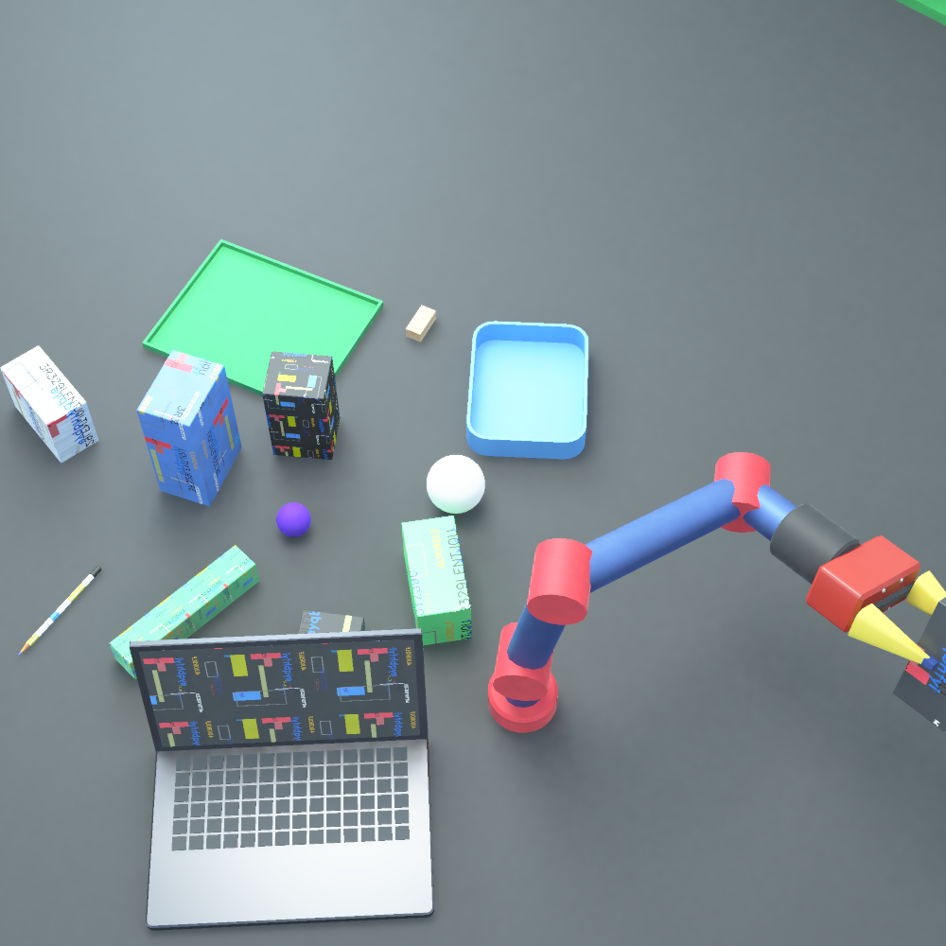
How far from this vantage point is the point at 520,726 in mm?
1929

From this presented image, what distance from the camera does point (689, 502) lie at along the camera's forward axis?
1806mm

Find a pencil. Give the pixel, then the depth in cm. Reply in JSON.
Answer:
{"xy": [61, 608], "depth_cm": 203.5}

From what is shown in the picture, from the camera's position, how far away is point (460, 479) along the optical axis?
206.0 cm

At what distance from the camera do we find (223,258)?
234.8cm

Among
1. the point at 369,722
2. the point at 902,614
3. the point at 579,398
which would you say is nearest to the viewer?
the point at 369,722

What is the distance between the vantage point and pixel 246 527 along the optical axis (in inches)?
82.91

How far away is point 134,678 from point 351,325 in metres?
0.580

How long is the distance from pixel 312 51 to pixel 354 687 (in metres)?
1.151

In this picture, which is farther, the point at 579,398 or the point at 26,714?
the point at 579,398

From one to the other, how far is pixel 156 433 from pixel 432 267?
51.5cm

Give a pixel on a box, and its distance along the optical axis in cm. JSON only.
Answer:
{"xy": [190, 428], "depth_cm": 198.2}

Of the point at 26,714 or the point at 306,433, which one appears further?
the point at 306,433

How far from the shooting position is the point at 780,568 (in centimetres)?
206.8

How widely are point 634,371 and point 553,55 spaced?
2.013ft

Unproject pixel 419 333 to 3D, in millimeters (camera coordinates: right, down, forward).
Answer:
(-72, -187, 2254)

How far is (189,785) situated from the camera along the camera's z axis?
6.237 ft

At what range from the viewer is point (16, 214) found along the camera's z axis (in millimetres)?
2402

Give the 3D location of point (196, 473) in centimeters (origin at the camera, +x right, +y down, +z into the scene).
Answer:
(-34.0, 0.1, 206.5)
